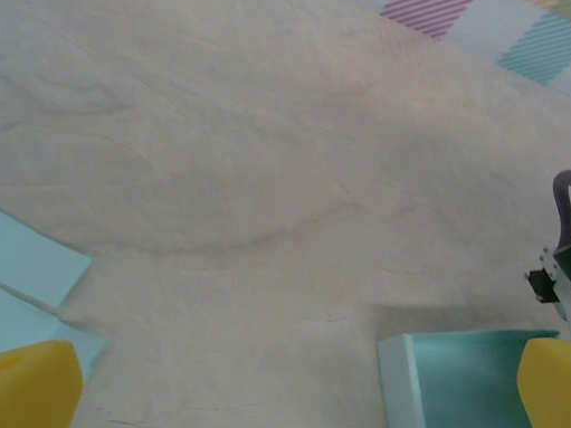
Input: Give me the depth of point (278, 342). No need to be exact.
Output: 308 millimetres.
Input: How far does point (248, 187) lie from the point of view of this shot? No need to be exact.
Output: 352 millimetres.
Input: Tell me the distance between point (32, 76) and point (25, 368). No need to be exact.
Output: 316 millimetres.
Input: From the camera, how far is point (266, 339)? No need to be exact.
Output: 306 millimetres.
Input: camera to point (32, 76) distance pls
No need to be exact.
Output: 329 millimetres.
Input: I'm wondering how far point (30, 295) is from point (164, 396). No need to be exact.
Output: 100 millimetres.
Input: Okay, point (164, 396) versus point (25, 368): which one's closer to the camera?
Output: Point (25, 368).
